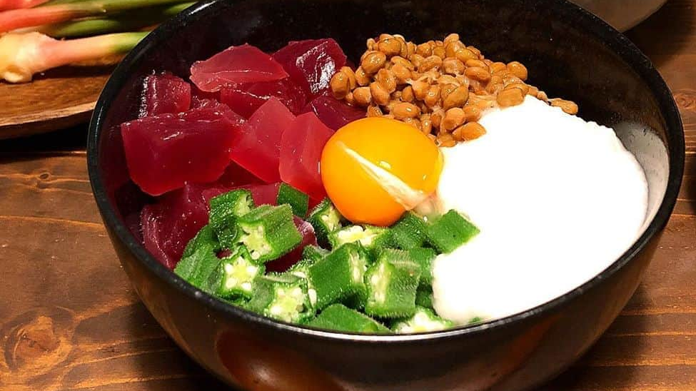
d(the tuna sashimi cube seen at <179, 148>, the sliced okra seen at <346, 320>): 9.1cm
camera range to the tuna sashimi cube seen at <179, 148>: 42.6cm
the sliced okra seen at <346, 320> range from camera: 38.1cm
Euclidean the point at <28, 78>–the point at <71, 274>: 12.1cm
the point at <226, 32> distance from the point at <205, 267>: 11.1cm
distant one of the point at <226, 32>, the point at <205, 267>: The point at <226, 32>
